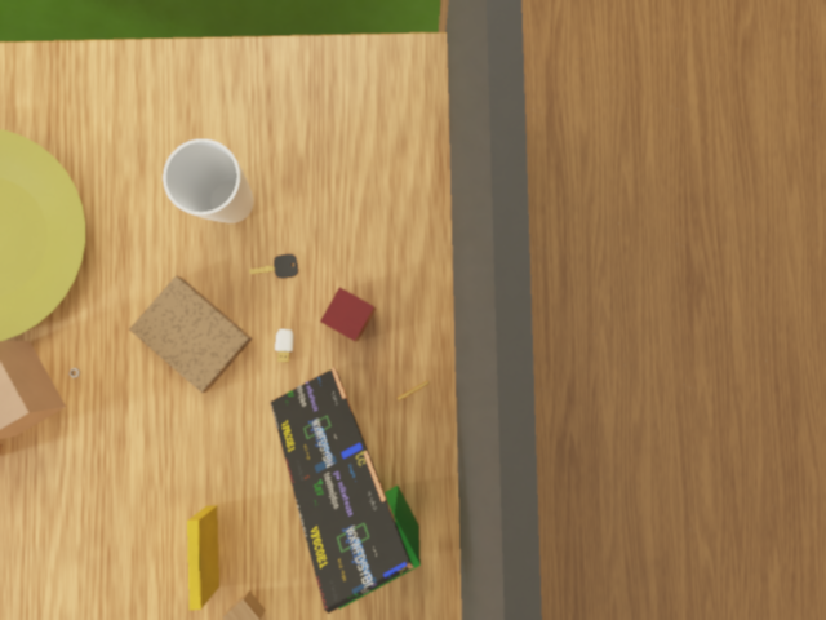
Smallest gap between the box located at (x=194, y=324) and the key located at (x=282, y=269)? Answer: 52 mm
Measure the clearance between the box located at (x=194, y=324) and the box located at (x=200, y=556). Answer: 122 mm
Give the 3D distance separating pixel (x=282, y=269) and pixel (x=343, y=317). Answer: 98 mm
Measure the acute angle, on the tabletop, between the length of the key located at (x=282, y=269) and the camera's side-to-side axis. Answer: 8 deg
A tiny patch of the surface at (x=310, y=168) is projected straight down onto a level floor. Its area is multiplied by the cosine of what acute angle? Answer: 0 deg
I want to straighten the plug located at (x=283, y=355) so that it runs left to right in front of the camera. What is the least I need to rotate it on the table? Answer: 87 deg
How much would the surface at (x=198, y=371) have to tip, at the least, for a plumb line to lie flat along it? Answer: 90 deg
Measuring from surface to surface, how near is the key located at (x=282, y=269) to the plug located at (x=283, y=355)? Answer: 56 mm
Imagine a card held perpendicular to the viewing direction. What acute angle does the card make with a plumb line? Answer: 87 deg
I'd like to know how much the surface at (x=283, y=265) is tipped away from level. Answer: 0 deg
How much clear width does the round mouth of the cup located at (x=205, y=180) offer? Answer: 68 mm
